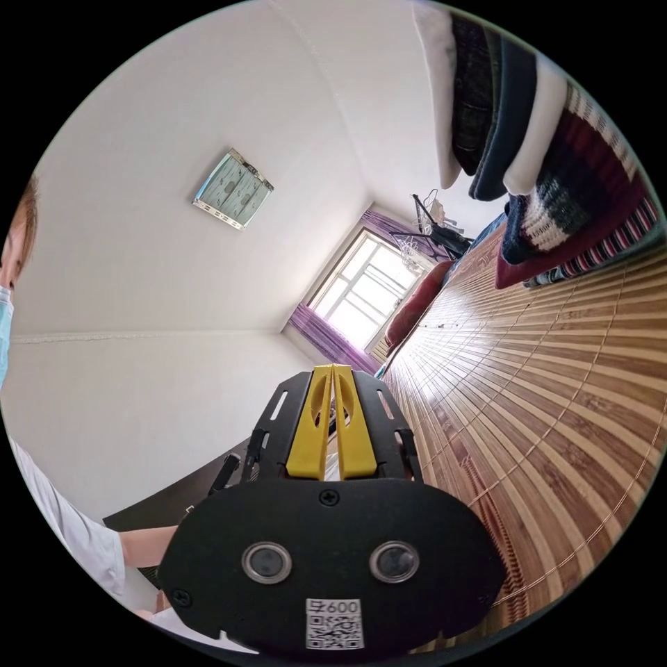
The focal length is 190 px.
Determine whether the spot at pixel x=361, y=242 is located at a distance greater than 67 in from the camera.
Yep.
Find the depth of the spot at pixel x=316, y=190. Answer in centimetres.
249.4
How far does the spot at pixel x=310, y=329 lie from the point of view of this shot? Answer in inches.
178.4
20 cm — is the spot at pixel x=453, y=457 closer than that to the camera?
Yep.
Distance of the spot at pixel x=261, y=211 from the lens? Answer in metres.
2.156
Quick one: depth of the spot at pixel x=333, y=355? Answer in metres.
4.392
